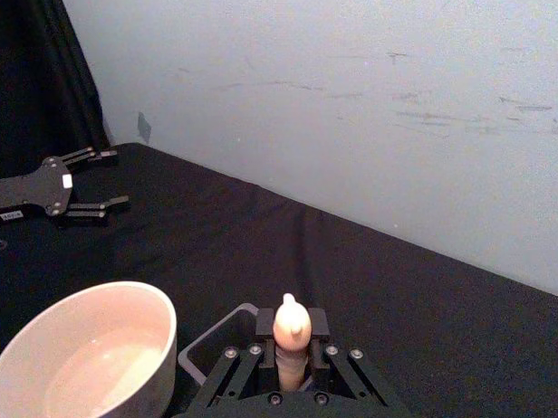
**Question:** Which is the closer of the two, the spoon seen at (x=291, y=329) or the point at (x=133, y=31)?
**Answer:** spoon seen at (x=291, y=329)

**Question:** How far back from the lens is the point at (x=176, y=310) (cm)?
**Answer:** 38.4

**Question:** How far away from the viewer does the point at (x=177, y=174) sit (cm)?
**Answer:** 68.5

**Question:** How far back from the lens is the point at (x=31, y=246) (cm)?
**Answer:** 51.7

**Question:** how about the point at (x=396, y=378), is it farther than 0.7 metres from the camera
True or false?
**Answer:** false

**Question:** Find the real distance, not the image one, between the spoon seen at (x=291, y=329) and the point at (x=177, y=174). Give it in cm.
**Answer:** 59.2

